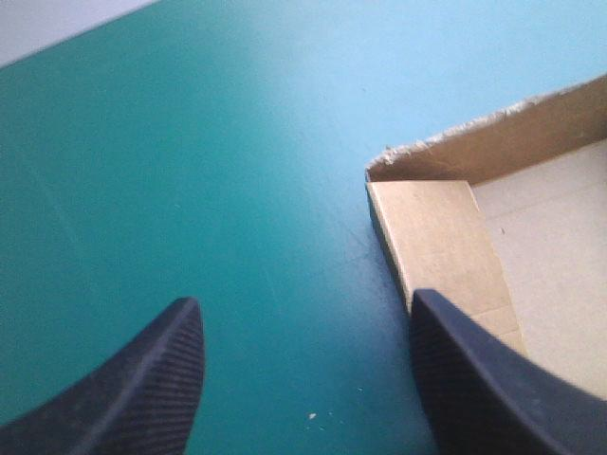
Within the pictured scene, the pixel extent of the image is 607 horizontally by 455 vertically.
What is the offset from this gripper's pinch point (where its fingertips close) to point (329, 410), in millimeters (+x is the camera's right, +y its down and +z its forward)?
(22, 128, 244)

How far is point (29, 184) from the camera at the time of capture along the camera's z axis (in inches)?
18.28

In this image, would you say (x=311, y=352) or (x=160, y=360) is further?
(x=311, y=352)

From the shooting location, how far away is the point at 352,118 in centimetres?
41.7

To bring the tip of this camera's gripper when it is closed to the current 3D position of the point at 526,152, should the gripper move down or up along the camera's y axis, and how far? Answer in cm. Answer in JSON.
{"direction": "up", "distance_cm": 6.9}

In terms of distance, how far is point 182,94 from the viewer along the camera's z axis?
1.496ft

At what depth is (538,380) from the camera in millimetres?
76

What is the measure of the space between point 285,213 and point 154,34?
23.6 cm

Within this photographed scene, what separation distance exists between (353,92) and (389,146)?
0.203ft

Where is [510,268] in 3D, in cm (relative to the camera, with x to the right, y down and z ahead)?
(16.0, 4.9, 35.7)

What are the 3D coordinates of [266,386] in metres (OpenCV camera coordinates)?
(-0.026, 0.146, 0.377)

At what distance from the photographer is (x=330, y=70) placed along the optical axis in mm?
433

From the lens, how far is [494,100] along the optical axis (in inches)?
15.62

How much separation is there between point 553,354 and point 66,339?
1.305ft

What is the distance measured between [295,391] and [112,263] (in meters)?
0.20

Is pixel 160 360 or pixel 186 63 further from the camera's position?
pixel 186 63

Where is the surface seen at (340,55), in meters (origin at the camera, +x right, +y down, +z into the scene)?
(0.038, -0.138, 0.435)

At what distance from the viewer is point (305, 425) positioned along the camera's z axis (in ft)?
1.20

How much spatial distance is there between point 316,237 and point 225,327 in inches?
4.24

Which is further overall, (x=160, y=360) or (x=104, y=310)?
(x=104, y=310)

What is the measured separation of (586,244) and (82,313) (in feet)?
1.38

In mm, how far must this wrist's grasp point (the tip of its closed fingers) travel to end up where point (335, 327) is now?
269

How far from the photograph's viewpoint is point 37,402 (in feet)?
1.35

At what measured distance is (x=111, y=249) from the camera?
0.43 m

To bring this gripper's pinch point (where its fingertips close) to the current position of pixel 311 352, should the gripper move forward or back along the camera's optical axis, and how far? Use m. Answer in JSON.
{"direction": "forward", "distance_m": 0.257}
